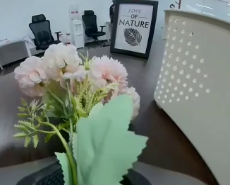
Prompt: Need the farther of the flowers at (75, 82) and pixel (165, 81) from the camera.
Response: Pixel (165, 81)

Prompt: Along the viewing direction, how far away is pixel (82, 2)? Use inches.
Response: ~104.7 inches

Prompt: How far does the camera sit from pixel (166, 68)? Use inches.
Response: ~6.0 inches

